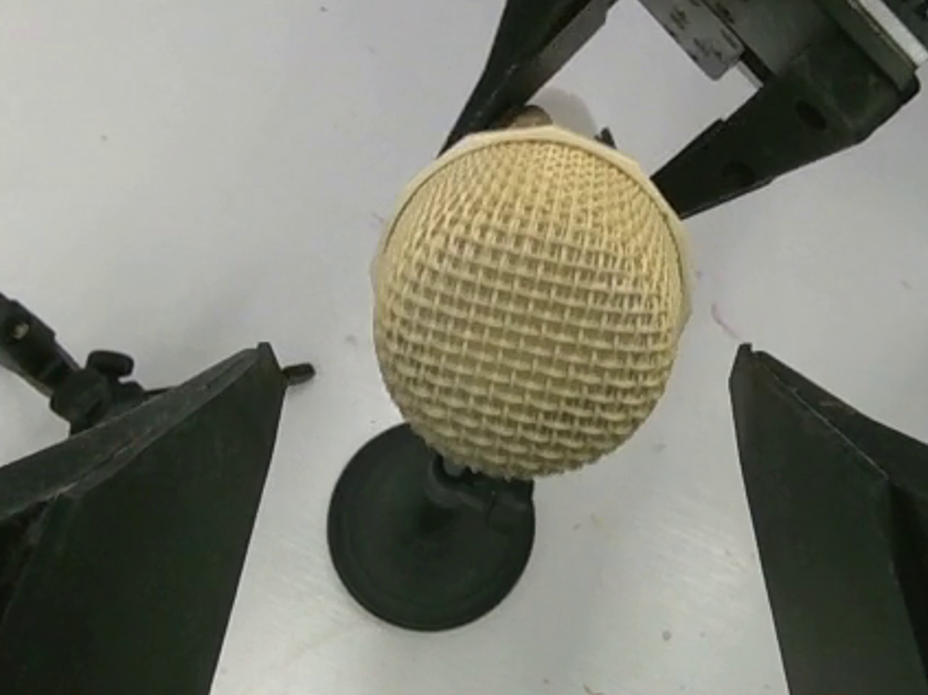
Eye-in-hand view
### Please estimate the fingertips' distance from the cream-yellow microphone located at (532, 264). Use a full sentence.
Right now, the cream-yellow microphone located at (532, 264) is 0.031 metres from the gripper tips.

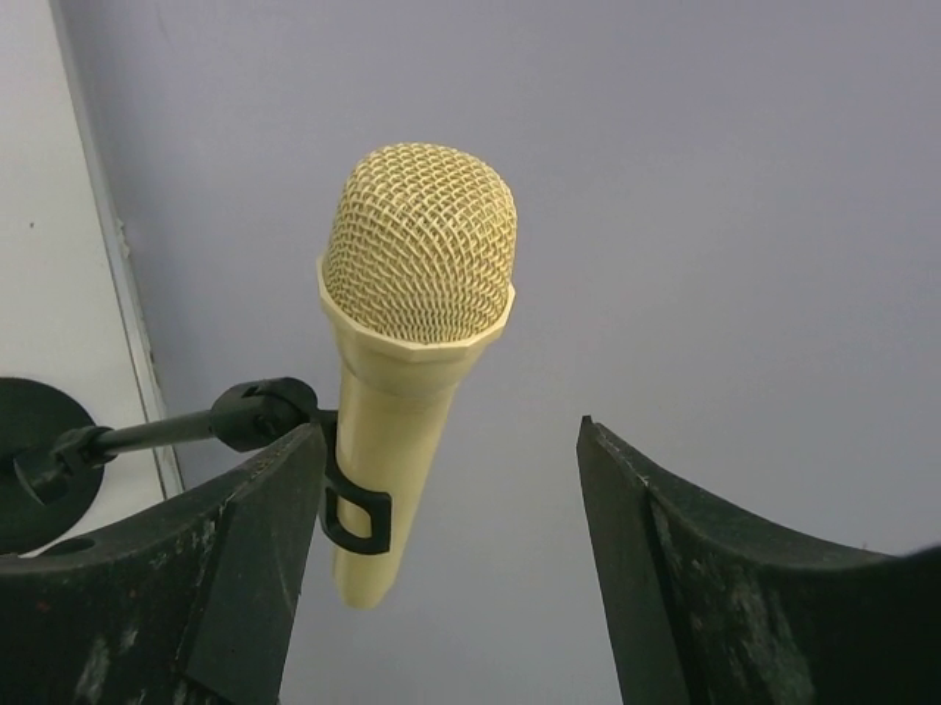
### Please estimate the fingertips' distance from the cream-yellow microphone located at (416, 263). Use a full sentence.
Right now, the cream-yellow microphone located at (416, 263) is 0.048 metres from the gripper tips.

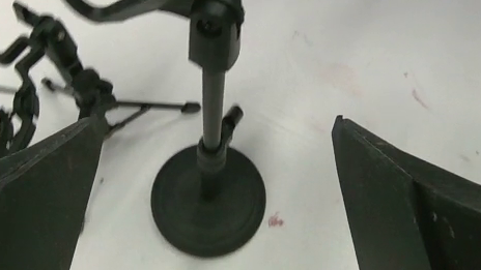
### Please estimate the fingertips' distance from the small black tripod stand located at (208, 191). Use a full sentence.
Right now, the small black tripod stand located at (208, 191) is 0.258 metres from the gripper tips.

